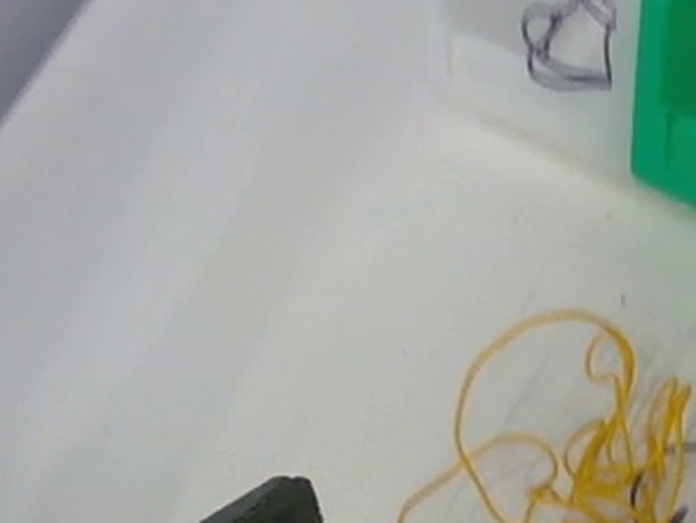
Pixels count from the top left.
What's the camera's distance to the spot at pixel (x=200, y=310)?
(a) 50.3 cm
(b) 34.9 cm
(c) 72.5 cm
a

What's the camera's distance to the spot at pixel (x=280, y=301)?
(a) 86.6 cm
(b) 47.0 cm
b

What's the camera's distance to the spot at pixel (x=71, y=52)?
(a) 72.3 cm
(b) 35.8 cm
a

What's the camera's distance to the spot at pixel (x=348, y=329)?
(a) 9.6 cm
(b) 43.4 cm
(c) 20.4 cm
b

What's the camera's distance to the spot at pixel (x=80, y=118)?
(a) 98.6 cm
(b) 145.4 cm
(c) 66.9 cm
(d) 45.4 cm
c

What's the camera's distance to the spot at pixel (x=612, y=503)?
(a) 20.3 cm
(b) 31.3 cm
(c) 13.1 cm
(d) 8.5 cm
b

